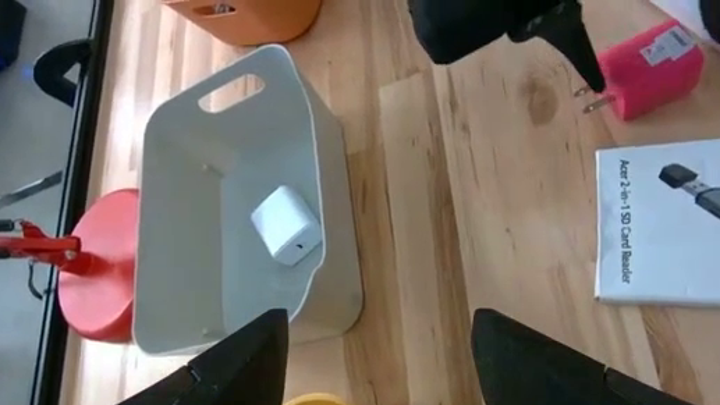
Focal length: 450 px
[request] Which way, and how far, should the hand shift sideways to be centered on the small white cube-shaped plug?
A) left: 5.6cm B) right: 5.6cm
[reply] A) left: 5.6cm
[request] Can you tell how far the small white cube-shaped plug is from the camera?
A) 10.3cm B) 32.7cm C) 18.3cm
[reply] B) 32.7cm
